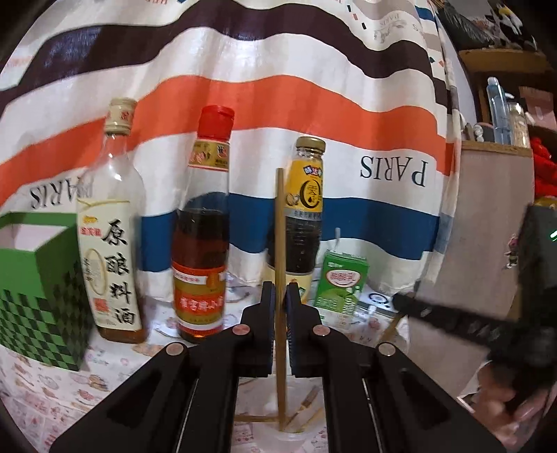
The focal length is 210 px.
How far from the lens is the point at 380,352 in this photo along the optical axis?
0.208 ft

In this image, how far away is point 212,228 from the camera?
19.9cm

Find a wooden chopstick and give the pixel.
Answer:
(279, 244)

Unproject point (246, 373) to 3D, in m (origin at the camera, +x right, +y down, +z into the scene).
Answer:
(-0.011, 0.053, 0.067)

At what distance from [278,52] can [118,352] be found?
376mm

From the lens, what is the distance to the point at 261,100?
0.665 ft

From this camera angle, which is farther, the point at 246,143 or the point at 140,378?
the point at 246,143

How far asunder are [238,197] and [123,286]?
155mm

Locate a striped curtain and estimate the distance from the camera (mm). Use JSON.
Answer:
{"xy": [278, 86], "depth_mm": 192}

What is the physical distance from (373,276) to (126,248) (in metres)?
0.307

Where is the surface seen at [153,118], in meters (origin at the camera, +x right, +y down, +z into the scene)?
(-0.121, -0.112, 0.163)

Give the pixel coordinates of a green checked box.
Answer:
(38,292)

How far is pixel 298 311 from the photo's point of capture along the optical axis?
9.6cm

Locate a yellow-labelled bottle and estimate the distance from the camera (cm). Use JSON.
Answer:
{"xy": [306, 209], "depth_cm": 21.6}

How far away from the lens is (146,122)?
162 mm

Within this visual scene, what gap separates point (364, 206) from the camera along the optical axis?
1.001 feet

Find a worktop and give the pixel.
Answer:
(41,393)

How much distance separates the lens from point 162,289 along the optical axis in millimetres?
218

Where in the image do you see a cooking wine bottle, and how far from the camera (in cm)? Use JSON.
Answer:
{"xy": [111, 223], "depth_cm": 14.4}

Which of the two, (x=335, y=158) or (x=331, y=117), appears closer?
(x=331, y=117)

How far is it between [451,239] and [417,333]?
0.193 meters

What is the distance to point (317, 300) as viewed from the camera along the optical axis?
11.64 inches
